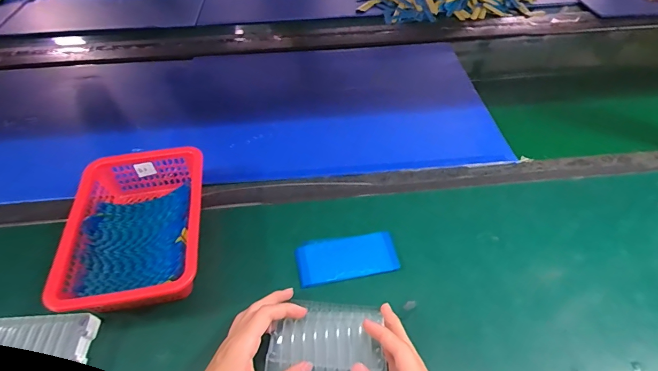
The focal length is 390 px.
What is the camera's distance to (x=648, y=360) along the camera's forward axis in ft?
1.340

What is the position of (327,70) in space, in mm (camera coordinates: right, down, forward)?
(-3, -238, 799)

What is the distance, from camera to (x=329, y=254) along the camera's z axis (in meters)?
0.487

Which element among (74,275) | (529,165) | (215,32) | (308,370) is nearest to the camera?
(308,370)

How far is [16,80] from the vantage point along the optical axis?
70.9cm

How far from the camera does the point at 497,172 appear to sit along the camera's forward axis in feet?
1.917

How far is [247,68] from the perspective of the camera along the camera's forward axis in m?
0.807

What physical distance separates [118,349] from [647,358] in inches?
22.31

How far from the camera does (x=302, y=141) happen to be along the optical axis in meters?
0.642

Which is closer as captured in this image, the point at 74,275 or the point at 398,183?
the point at 74,275

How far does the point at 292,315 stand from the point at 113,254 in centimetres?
21.7

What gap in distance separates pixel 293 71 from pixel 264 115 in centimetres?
17.6

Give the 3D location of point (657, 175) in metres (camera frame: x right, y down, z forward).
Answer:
(0.489, -0.015, 0.574)

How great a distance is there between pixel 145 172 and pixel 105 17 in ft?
2.106

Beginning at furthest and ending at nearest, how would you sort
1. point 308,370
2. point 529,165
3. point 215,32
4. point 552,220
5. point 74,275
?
point 215,32 > point 529,165 > point 552,220 > point 74,275 > point 308,370

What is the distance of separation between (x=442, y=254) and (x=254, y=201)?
0.269 metres

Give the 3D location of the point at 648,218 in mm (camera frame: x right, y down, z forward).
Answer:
(438, 46, 529)

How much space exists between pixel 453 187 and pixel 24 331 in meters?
0.550

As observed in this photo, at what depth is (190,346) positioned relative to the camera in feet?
1.375

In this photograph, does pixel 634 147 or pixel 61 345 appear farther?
pixel 634 147

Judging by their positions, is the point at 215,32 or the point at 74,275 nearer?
the point at 74,275

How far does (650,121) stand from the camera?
671 mm

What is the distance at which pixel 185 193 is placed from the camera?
1.595ft
